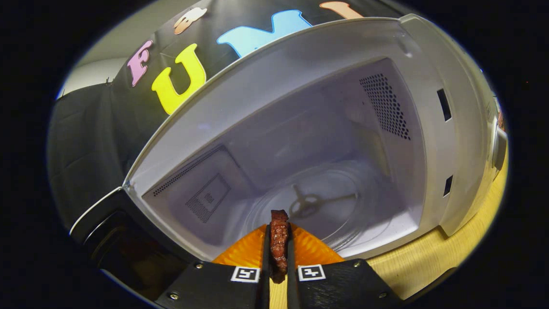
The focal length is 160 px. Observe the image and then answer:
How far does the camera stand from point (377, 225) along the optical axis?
0.128 metres

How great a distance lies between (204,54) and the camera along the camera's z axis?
43.6 cm

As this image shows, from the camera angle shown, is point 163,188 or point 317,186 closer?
point 163,188

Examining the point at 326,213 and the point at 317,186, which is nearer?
the point at 326,213

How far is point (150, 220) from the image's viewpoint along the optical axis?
123 millimetres

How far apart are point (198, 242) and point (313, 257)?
0.166m

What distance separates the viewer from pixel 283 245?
9.6cm

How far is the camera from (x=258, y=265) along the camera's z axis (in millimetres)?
69

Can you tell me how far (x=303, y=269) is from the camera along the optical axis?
6.0 centimetres

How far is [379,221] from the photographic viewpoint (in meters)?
0.130

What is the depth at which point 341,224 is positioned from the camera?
15.8cm

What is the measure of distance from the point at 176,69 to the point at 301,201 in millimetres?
718

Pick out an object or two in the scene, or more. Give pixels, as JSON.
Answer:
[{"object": "clear round glass turntable", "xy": [332, 199]}, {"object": "white boxy microwave", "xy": [448, 127]}, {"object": "pale wooden tabletop", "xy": [414, 267]}]

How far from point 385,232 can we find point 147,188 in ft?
0.848

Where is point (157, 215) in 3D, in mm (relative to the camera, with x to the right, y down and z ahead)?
(-137, 78, 133)

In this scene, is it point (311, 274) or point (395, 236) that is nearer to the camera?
point (311, 274)

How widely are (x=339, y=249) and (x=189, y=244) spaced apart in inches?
7.07

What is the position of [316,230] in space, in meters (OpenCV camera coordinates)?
(0.052, 0.110, 0.173)
